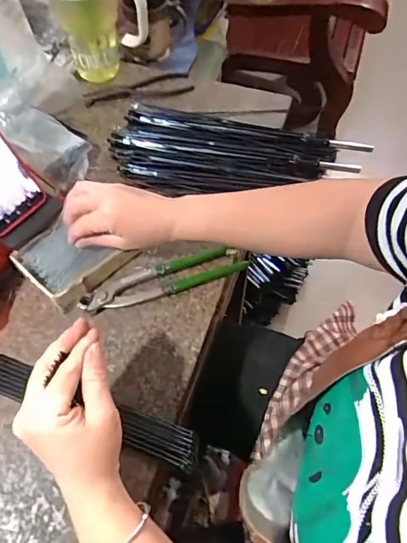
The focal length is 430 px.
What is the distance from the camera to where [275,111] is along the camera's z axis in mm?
677

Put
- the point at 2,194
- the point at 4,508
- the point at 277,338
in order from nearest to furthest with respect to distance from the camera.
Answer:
the point at 4,508 → the point at 2,194 → the point at 277,338

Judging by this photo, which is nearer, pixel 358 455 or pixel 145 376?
pixel 358 455

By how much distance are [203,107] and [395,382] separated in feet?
1.807

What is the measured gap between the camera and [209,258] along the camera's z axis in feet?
1.724

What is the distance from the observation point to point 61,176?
57.2 centimetres

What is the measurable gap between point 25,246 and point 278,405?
360mm

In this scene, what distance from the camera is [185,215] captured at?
0.436 m

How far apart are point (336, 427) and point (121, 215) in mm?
270

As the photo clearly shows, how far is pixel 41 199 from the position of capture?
493mm

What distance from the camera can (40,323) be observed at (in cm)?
48.3

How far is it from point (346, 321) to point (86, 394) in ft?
1.412

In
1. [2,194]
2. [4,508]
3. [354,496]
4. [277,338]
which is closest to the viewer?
[354,496]

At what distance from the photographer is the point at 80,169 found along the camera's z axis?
0.589m

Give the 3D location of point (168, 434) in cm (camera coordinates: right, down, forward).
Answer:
(-3.2, 15.2, 39.8)

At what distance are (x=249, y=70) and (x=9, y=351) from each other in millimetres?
1240

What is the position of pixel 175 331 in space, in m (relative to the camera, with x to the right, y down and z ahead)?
(-0.031, 0.067, 0.478)

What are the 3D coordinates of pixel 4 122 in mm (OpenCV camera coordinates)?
(-287, -216, 617)

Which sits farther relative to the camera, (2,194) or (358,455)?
(2,194)

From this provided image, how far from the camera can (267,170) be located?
0.587 m

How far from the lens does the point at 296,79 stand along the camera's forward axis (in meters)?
1.392

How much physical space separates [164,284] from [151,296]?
0.96 inches

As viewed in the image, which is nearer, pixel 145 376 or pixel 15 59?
pixel 145 376
